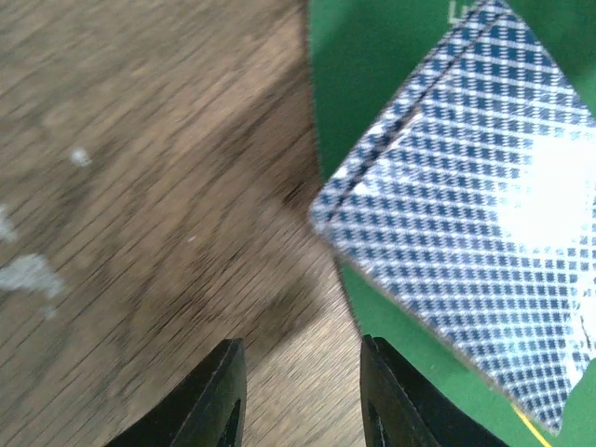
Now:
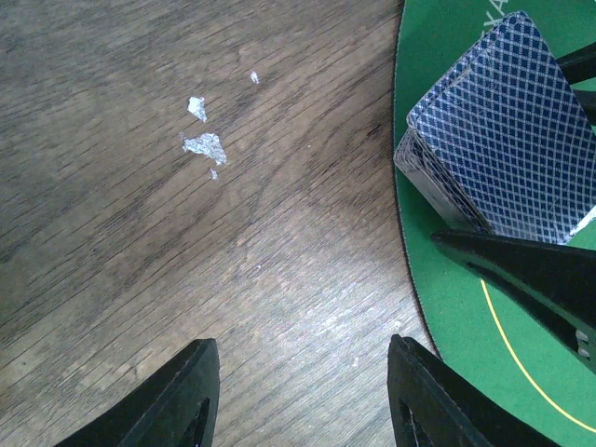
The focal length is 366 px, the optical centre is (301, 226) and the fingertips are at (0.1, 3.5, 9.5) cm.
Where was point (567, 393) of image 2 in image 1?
out of view
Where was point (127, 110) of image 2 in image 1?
out of view
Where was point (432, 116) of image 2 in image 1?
[360, 209]
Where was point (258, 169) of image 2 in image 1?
[117, 288]
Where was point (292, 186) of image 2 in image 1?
[177, 301]
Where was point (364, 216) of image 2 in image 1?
[298, 316]
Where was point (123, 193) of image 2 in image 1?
out of view
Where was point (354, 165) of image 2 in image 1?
[269, 250]
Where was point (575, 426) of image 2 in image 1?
out of view
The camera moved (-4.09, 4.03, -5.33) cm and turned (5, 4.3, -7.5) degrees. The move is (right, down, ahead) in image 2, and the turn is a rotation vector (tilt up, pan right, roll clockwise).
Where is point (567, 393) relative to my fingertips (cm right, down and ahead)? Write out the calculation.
Same point in image 1: out of view, so can't triangulate
Estimated depth ~ 21.2 cm
Right of the camera ~ 15.6 cm
Down from the camera ~ 9.8 cm
Offset = (right, down, depth) - fingertips = (15.6, 9.8, 21.2) - (0.1, 3.5, 9.5) = (15.5, 6.3, 11.7) cm
Is that point where the fingertips would close? no
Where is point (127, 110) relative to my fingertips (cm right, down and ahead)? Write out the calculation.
Same point in image 1: out of view, so can't triangulate
Estimated depth ~ 12.7 cm
Right of the camera = (x - centre x) * depth / focal length = (127 - 301) * 12.7 / 366 = -6.0 cm
Down from the camera = (y - centre y) * depth / focal length = (110 - 226) * 12.7 / 366 = -4.0 cm
Offset = (right, down, depth) - fingertips = (-6.0, -4.0, 12.7) - (0.1, 3.5, 9.5) = (-6.1, -7.5, 3.2) cm
Is that point where the fingertips would close? no
